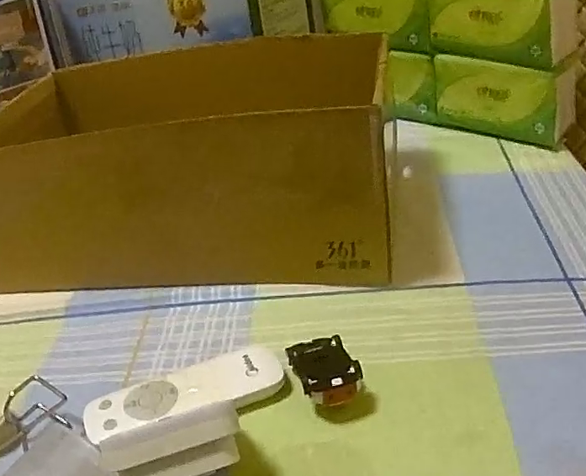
1. How far is the point at (49, 23) located from the point at (102, 345)?
A. 5.5 inches
B. 3.3 inches
C. 15.2 inches
D. 9.1 inches
C
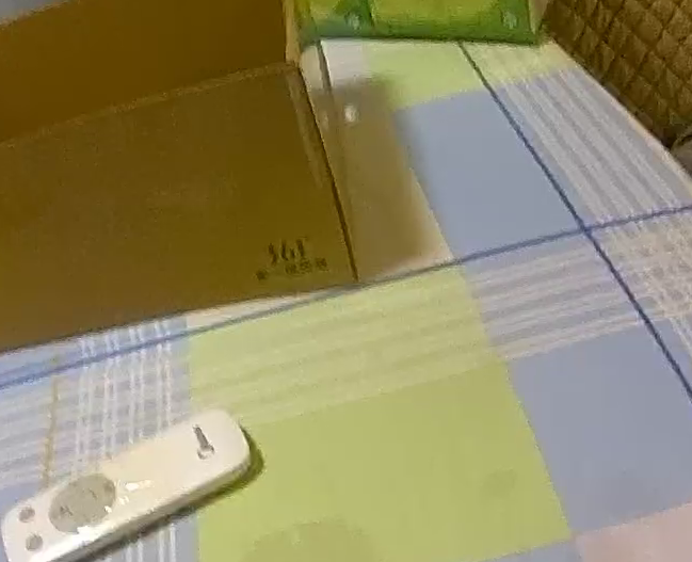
2. How far is the point at (407, 378) located from the point at (509, 34)?
A. 18.6 inches
B. 13.2 inches
B
